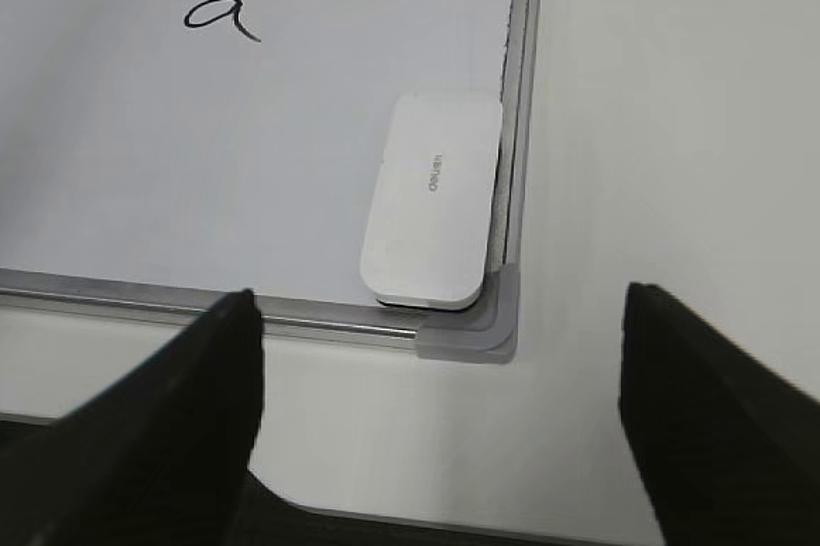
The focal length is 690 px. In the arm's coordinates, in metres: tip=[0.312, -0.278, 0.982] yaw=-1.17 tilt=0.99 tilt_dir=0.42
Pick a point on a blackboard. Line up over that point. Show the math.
Blackboard: at (521, 91)
Spot straight below the gripper: (448, 516)
Gap right in the image ≈ 0.052 m
Gap up in the image ≈ 0.244 m
Image right, in the arm's axes = (cos(yaw), sin(yaw)) = (cos(-1.17), sin(-1.17)) = (0.390, -0.921)
Image up, in the arm's axes = (-sin(yaw), cos(yaw)) = (0.921, 0.390)
Move = gap right · image right + gap up · image up = 0.052 · (0.390, -0.921) + 0.244 · (0.921, 0.390) = (0.245, 0.047) m
New position = tip + move = (0.312, -0.278) + (0.245, 0.047) = (0.557, -0.231) m
Distance to move = √(0.245² + 0.047²) = 0.249 m
Lined up before moving (within 0.02 m)? 0.249 ≥ 0.02, so no
